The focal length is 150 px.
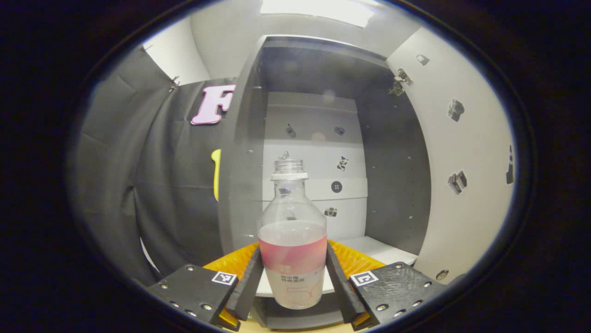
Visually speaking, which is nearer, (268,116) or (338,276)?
(338,276)

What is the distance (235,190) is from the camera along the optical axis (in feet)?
0.589

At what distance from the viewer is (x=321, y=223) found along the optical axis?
0.107m

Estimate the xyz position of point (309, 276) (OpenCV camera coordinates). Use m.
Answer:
(0.013, 0.104, 0.092)

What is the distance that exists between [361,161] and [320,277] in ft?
1.630

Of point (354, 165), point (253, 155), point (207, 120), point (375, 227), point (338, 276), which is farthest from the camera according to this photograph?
point (207, 120)

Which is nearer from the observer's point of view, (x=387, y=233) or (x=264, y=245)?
(x=264, y=245)

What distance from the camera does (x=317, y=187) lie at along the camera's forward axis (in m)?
0.482

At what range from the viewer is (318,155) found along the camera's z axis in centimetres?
50.9

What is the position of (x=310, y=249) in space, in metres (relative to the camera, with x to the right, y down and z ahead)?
(0.012, 0.068, 0.093)

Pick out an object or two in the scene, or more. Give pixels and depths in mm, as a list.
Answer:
- bottle (292,245): 91 mm
- cabinet (392,152): 364 mm

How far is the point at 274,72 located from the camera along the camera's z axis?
1.313 feet

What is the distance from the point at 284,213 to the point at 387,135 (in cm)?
43.5

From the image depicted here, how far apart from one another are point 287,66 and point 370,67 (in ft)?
0.877

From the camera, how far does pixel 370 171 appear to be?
0.487 metres

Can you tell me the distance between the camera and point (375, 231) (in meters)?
0.410

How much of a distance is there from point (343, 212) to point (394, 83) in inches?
19.94

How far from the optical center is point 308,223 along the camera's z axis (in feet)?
0.333
